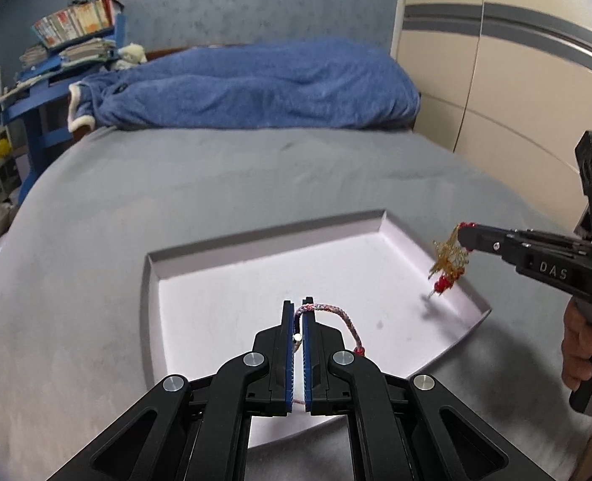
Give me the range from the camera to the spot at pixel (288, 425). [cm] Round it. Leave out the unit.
15

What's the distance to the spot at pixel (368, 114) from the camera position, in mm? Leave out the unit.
858

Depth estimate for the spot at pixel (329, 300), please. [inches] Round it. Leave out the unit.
10

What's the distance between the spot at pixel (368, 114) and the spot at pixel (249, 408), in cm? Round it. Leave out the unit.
99

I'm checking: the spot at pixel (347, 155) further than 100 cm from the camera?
nope

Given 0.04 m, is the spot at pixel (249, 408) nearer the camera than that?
nope

